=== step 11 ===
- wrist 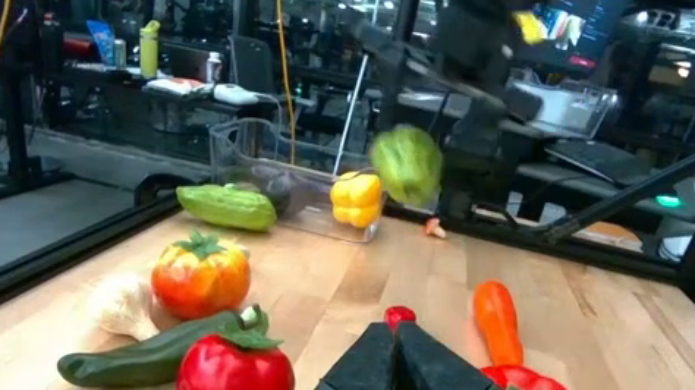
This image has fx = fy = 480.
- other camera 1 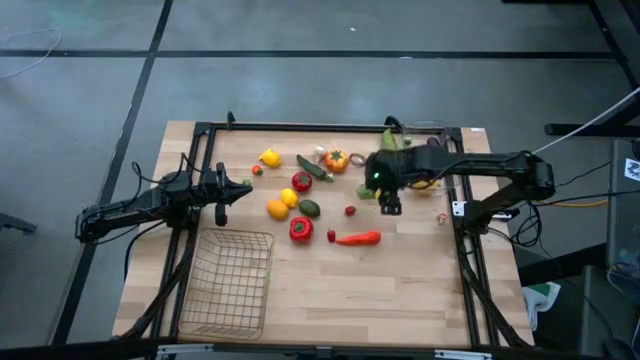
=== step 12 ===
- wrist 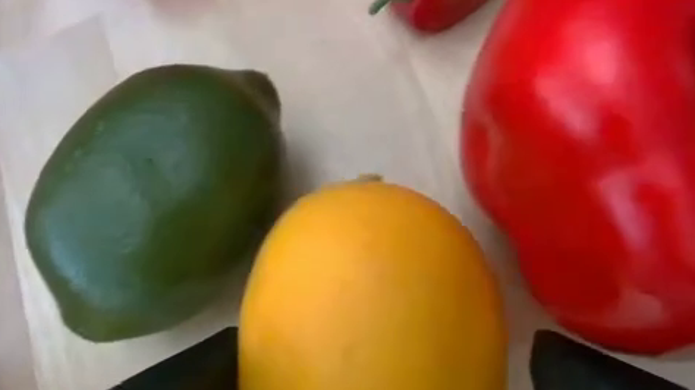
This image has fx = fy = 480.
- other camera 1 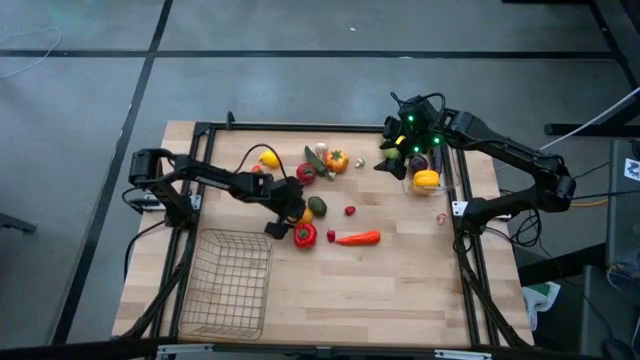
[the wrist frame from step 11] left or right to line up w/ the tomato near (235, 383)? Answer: left
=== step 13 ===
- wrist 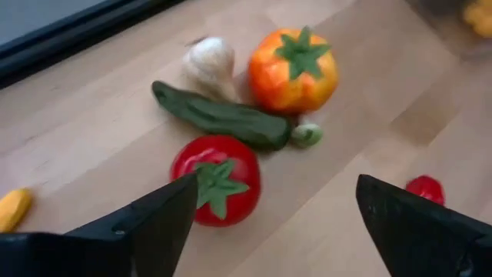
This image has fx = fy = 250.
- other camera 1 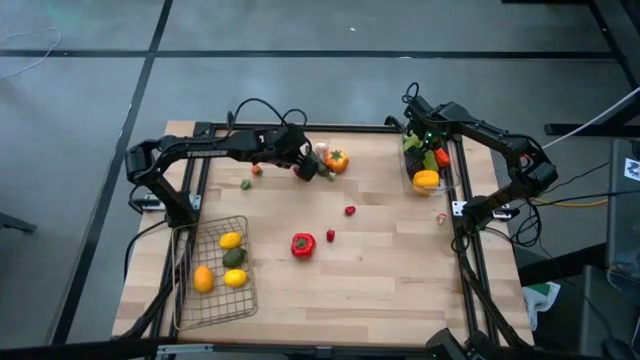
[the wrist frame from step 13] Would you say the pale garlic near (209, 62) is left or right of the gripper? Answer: left
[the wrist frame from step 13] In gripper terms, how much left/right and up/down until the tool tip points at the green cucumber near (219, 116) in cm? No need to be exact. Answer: left 3 and up 0
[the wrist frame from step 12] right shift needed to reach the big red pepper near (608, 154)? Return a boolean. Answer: True
